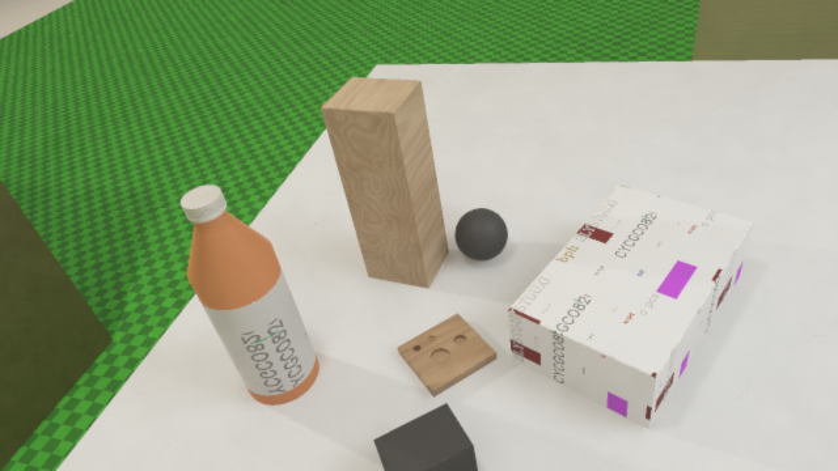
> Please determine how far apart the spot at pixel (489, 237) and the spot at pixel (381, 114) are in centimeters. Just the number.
18
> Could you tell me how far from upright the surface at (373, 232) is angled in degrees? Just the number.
0
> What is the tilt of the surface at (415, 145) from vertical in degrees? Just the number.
0
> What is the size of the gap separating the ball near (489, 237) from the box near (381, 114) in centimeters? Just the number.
1
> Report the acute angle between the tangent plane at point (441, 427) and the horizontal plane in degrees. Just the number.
0
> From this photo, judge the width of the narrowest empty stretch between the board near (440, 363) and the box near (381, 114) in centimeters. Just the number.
5
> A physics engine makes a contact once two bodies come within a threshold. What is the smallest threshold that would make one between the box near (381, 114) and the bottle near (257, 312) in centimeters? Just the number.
11
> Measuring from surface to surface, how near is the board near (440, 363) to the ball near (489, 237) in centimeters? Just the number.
7
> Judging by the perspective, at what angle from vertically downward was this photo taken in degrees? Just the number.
51
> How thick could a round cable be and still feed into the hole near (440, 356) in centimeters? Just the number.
2
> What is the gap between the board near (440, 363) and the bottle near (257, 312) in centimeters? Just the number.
8
